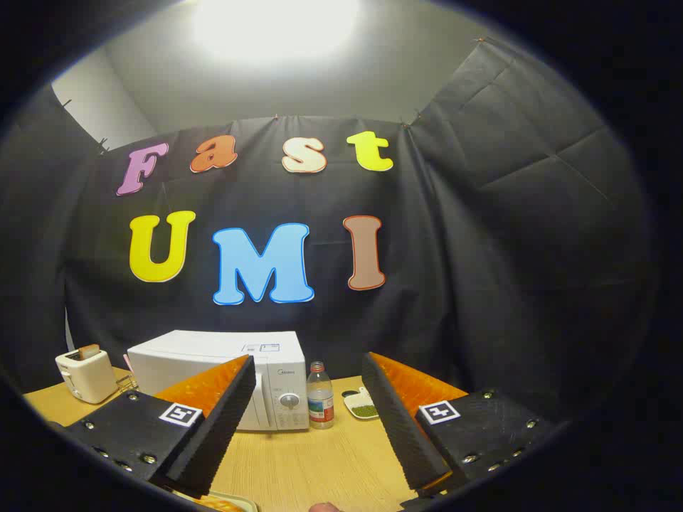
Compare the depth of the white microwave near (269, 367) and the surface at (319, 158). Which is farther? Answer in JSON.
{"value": "surface at (319, 158)"}
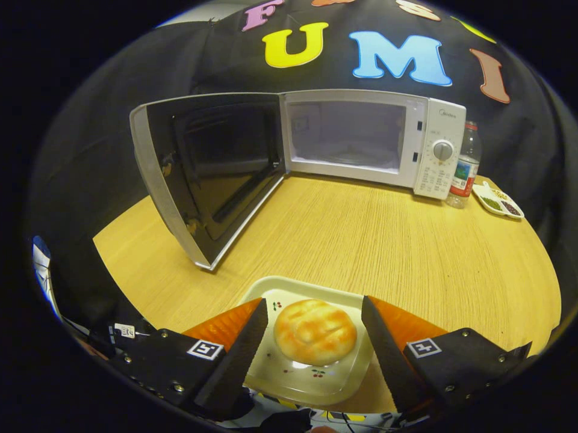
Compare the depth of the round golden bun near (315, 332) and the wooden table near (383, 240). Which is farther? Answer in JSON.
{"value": "wooden table"}
